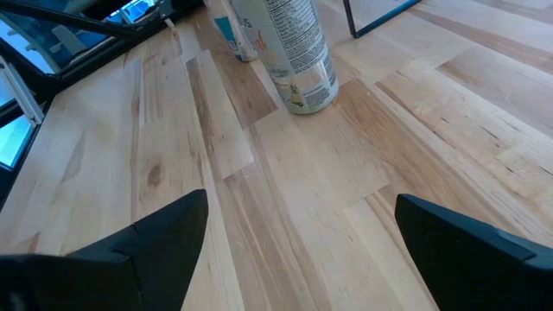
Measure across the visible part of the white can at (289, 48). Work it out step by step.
Actual span ≈ 5.2 cm
Edges: (263, 61), (322, 32)
Span in pixels = √((322 - 263)² + (61 - 32)²) = 66 px
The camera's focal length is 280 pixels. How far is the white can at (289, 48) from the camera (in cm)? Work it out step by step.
Depth = focal length × actual span / span in pixels = 280 × 5.2 / 66 = 22.1 cm
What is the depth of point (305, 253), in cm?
18.9
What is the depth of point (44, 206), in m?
0.356
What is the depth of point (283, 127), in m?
0.274
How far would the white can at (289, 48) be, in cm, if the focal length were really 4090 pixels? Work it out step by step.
Depth = focal length × actual span / span in pixels = 4090 × 5.2 / 66 = 322.2 cm
